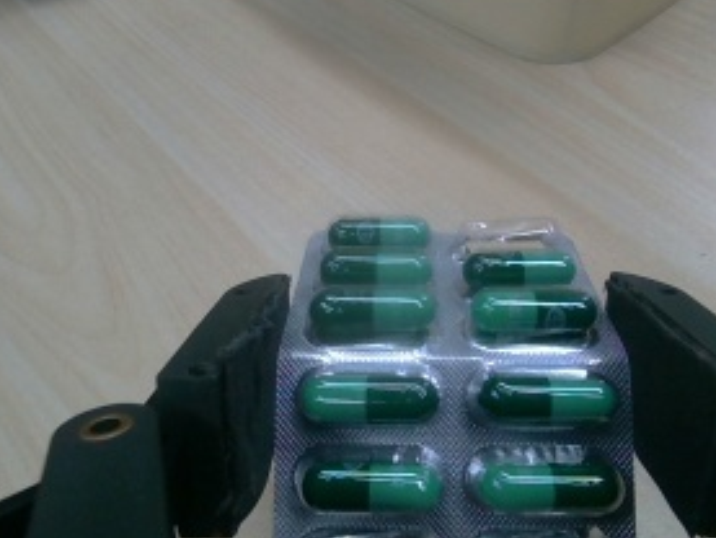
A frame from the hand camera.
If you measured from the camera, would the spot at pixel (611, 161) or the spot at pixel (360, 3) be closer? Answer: the spot at pixel (611, 161)
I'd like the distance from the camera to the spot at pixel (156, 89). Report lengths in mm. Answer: around 222 mm
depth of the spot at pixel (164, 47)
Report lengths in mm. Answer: around 240 mm
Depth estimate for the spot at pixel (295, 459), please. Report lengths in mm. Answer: around 77 mm
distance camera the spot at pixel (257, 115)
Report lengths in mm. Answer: around 208 mm
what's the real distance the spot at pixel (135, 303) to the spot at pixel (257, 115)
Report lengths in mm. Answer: around 84 mm
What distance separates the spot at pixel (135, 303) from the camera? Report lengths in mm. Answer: around 163 mm
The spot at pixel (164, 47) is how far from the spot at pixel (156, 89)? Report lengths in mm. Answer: around 29 mm
